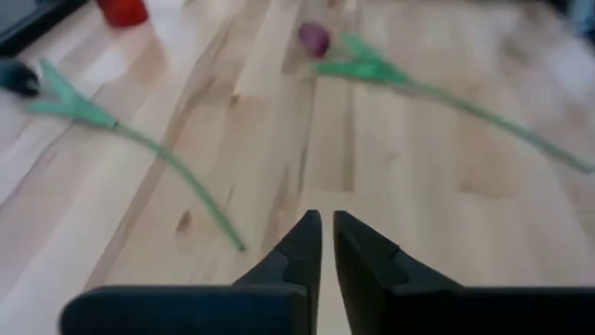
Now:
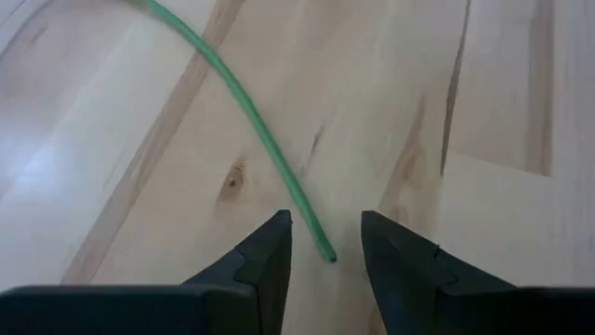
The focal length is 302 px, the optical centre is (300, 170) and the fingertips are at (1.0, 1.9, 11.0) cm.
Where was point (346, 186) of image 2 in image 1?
[248, 213]
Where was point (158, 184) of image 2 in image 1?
[139, 230]
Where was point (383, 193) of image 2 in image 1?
[268, 214]
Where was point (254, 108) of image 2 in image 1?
[194, 180]
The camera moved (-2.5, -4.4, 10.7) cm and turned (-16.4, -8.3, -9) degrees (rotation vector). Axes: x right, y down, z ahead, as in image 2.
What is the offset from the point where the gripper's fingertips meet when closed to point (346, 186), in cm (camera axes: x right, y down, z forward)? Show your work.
Same point in image 1: (248, 213)
Lens distortion: small
Without the rotation = (248, 213) rotated by (16.4, 8.3, 9) degrees = (293, 121)
Shift in y = 121 − 186 = -65 px
Pixels from centre = 121 − 170 = -49 px
Depth = (focal length × move down − pixels from centre × move ahead) / shift = (302 × (-4.4) − (-49) × 10.7) / (-65) = (-1328.8 − (-524.3)) / (-65) = -804.5 / (-65) = 12.4 cm
Right of the camera = (x − centre x) × depth / focal length = (346 − 300) × 12.4 / 302 = 1.9 cm
Down from the camera = (y − centre y) × depth / focal length = (186 − 170) × 12.4 / 302 = 0.7 cm
Offset = (right, down, depth) − fingertips = (1.9, 0.7, 12.4) − (1.0, 1.9, 11.0) = (0.9, -1.2, 1.4) cm
Between the fingers? no
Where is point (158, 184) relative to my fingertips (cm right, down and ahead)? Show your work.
Same point in image 1: (139, 230)
Lens distortion: small
Without the rotation = (139, 230) rotated by (16.4, 8.3, 9) degrees = (192, 121)
Shift in y = 121 − 184 = -63 px
Pixels from centre = 121 − 170 = -49 px
Depth = (focal length × move down − pixels from centre × move ahead) / shift = (302 × (-4.4) − (-49) × 10.7) / (-63) = (-1328.8 − (-524.3)) / (-63) = -804.5 / (-63) = 12.8 cm
Right of the camera = (x − centre x) × depth / focal length = (158 − 300) × 12.8 / 302 = -6.0 cm
Down from the camera = (y − centre y) × depth / focal length = (184 − 170) × 12.8 / 302 = 0.6 cm
Offset = (right, down, depth) − fingertips = (-6.0, 0.6, 12.8) − (1.0, 1.9, 11.0) = (-7.0, -1.3, 1.8) cm
Between the fingers? no
